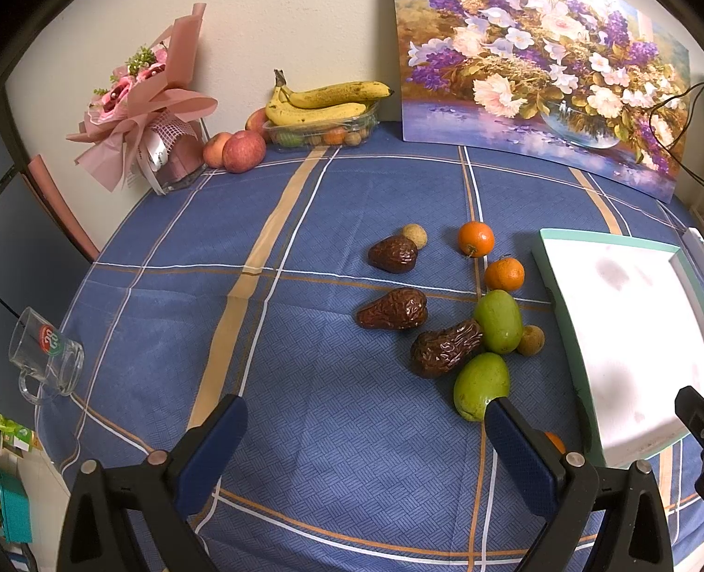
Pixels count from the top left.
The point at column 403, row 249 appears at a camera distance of 0.243 meters.
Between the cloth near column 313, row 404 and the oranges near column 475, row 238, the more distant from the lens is the oranges.
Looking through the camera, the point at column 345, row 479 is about 0.162 meters away.
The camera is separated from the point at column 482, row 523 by 0.126 meters.
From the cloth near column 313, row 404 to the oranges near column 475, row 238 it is 0.199 meters.
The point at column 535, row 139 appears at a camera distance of 0.351 meters.
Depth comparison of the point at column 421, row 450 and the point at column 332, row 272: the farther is the point at column 332, row 272.
